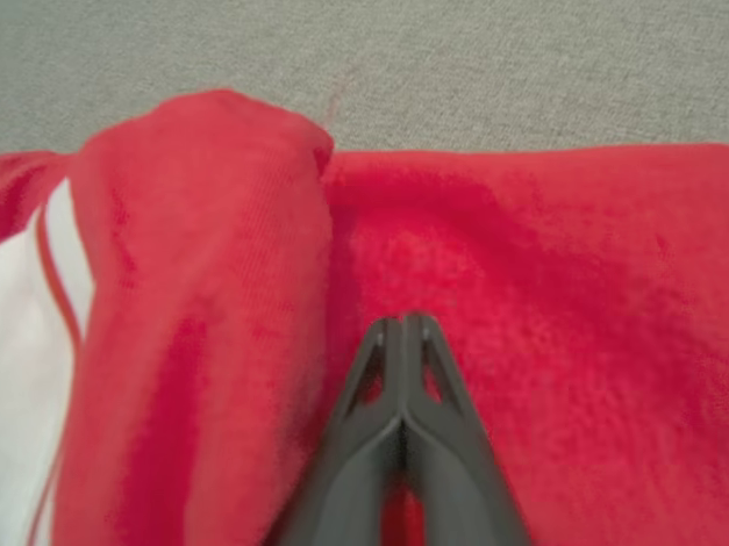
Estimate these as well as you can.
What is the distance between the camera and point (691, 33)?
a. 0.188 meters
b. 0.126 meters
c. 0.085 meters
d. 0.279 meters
a
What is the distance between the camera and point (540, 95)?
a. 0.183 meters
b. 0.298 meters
a
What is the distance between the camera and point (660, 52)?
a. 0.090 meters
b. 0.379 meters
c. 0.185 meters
c
